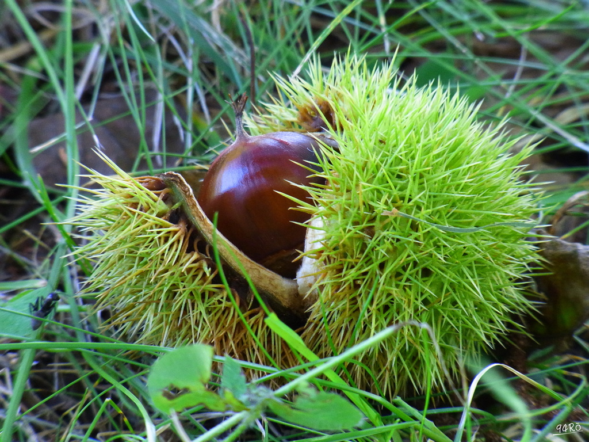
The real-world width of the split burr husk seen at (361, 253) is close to 6.7 centimeters.
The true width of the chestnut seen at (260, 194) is 2.7 centimeters.
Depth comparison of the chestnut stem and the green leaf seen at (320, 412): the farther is the chestnut stem.
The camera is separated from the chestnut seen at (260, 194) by 15.3 centimeters.
